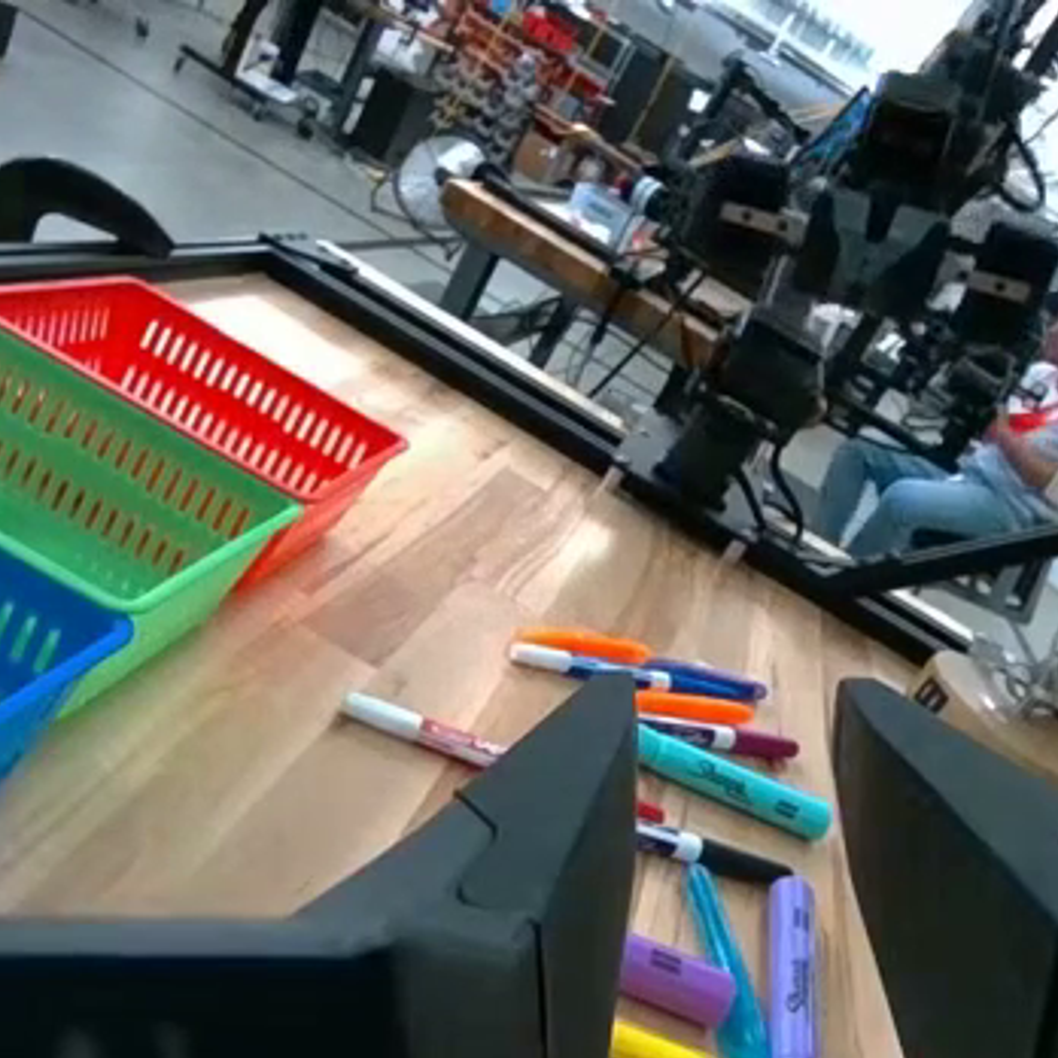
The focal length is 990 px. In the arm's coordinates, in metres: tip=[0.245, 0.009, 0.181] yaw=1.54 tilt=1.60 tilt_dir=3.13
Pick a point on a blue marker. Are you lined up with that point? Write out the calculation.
Blue marker: pixel (740, 1035)
Going straight down, the gripper lands: below the picture
Gap right in the picture ≈ 0.114 m
Gap up in the picture ≈ 0.165 m
Picture right, in the arm's axes = (cos(yaw), sin(yaw)) = (cos(1.54), sin(1.54)) = (0.031, 1.000)
Picture up, in the arm's axes = (-sin(yaw), cos(yaw)) = (-1.000, 0.031)
Move = gap right × picture right + gap up × picture up = 0.114 × (0.031, 1.000) + 0.165 × (-1.000, 0.031) = (-0.161, 0.119) m
New position = tip + move = (0.245, 0.009) + (-0.161, 0.119) = (0.084, 0.128) m
Distance to move = √((-0.161)² + 0.119²) = 0.200 m
Lined up (within 0.02 m)? 0.200 ≥ 0.02, so no
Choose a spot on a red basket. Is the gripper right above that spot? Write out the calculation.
Red basket: pixel (104, 320)
Going straight down, the gripper lands: below the picture
Gap right in the picture ≈ -0.241 m
Gap up in the picture ≈ 0.360 m
Picture right, in the arm's axes = (cos(yaw), sin(yaw)) = (cos(1.54), sin(1.54)) = (0.031, 1.000)
Picture up, in the arm's axes = (-sin(yaw), cos(yaw)) = (-1.000, 0.031)
Move = gap right × picture right + gap up × picture up = -0.241 × (0.031, 1.000) + 0.360 × (-1.000, 0.031) = (-0.367, -0.230) m
New position = tip + move = (0.245, 0.009) + (-0.367, -0.230) = (-0.122, -0.221) m
Distance to move = √((-0.367)² + (-0.230)²) = 0.433 m
Lined up (within 0.02 m)? 0.433 ≥ 0.02, so no
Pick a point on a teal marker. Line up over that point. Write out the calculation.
Teal marker: pixel (679, 761)
Going straight down, the gripper lands: below the picture
Gap right in the picture ≈ 0.084 m
Gap up in the picture ≈ 0.299 m
Picture right, in the arm's axes = (cos(yaw), sin(yaw)) = (cos(1.54), sin(1.54)) = (0.031, 1.000)
Picture up, in the arm's axes = (-sin(yaw), cos(yaw)) = (-1.000, 0.031)
Move = gap right × picture right + gap up × picture up = 0.084 × (0.031, 1.000) + 0.299 × (-1.000, 0.031) = (-0.296, 0.093) m
New position = tip + move = (0.245, 0.009) + (-0.296, 0.093) = (-0.051, 0.102) m
Distance to move = √((-0.296)² + 0.093²) = 0.310 m
Lined up to begin with (within 0.02 m)? 0.310 ≥ 0.02, so no
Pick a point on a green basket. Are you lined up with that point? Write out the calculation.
Green basket: pixel (38, 457)
Going straight down, the gripper lands: below the picture
Gap right in the picture ≈ -0.200 m
Gap up in the picture ≈ 0.259 m
Picture right, in the arm's axes = (cos(yaw), sin(yaw)) = (cos(1.54), sin(1.54)) = (0.031, 1.000)
Picture up, in the arm's axes = (-sin(yaw), cos(yaw)) = (-1.000, 0.031)
Move = gap right × picture right + gap up × picture up = -0.200 × (0.031, 1.000) + 0.259 × (-1.000, 0.031) = (-0.265, -0.192) m
New position = tip + move = (0.245, 0.009) + (-0.265, -0.192) = (-0.020, -0.183) m
Distance to move = √((-0.265)² + (-0.192)²) = 0.327 m
Lined up (within 0.02 m)? 0.327 ≥ 0.02, so no
